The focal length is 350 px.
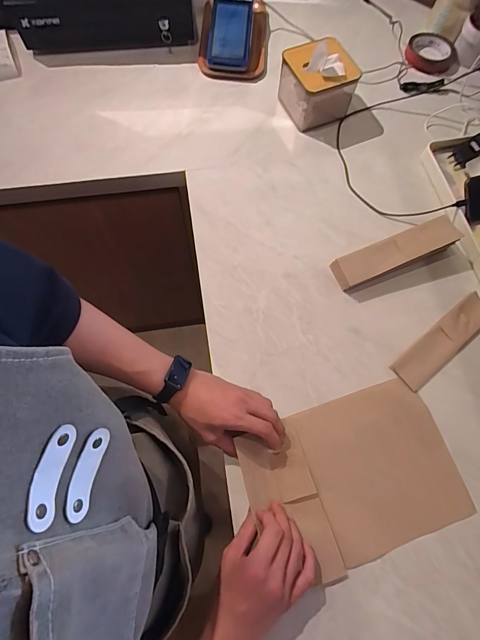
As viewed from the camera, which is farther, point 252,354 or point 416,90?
point 416,90

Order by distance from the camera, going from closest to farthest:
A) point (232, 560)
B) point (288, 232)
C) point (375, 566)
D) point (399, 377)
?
1. point (232, 560)
2. point (375, 566)
3. point (399, 377)
4. point (288, 232)

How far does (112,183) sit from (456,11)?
0.79 meters

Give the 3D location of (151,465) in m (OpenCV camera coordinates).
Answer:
(-0.101, 0.165, 0.397)

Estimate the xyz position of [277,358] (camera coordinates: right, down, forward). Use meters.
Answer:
(0.057, 0.058, 0.533)

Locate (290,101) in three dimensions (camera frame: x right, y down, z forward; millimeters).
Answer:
(97, -419, 671)

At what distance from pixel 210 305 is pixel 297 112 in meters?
0.41

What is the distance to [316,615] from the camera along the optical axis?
17.03 inches

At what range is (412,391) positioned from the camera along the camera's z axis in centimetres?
51.9

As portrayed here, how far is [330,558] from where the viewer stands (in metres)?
0.45

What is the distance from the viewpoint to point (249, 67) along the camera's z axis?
70.4 centimetres

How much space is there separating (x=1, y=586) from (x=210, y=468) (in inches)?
47.27

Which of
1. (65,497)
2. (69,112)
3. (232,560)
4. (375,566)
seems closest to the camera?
(65,497)

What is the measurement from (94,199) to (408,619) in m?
0.81

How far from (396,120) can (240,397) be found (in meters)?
0.64

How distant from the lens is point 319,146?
0.66 meters

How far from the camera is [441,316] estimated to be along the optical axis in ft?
1.85

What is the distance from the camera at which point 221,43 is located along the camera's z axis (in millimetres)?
693

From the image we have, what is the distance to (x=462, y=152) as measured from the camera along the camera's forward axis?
63.9cm

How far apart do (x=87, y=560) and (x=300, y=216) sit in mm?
553

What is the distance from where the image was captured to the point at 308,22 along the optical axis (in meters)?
0.79

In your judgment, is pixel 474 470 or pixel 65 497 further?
pixel 474 470

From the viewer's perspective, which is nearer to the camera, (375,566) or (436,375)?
(375,566)
